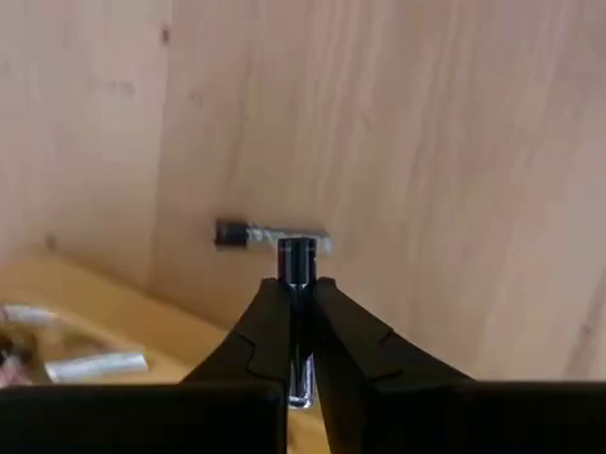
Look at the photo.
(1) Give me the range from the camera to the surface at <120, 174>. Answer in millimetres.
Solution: approx. 141 millimetres
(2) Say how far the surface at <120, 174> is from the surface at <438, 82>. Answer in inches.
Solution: approx. 4.7 inches
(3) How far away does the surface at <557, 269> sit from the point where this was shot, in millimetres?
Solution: approx. 180 millimetres
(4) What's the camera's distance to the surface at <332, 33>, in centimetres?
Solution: approx. 14.3 centimetres
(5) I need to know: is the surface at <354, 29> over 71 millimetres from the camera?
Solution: yep
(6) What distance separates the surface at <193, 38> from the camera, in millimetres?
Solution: approx. 135 millimetres
